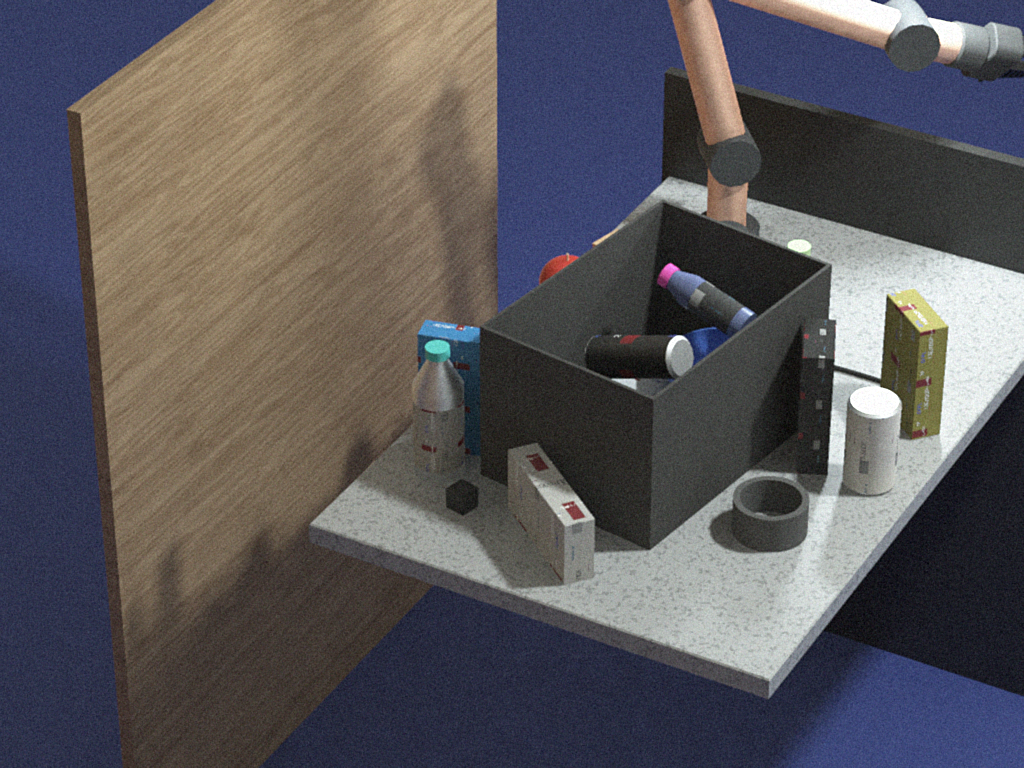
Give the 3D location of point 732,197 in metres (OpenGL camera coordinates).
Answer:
(0.300, 0.254, -4.599)

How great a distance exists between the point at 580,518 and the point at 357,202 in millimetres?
820

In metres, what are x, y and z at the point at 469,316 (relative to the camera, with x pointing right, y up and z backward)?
(-0.064, 0.101, -5.055)

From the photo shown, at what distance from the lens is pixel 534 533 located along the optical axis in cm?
408.6

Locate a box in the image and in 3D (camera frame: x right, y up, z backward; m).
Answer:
(551, 513), at (0.047, -0.154, -4.012)

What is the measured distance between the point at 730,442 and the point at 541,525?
0.894ft

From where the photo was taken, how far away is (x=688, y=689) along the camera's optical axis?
4993mm

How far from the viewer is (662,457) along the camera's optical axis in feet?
13.217

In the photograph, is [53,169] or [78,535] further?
[53,169]

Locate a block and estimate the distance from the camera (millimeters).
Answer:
(462, 497), 4128 millimeters

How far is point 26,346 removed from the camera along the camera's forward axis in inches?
226.99

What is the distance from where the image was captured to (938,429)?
168.62 inches

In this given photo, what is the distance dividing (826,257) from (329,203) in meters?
0.686

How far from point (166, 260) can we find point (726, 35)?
2666mm

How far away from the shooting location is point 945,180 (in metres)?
4.595

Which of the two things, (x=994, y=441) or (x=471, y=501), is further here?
(x=994, y=441)

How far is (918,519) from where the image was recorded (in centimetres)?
491.1

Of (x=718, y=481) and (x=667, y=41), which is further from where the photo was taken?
(x=667, y=41)

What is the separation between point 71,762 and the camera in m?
4.857
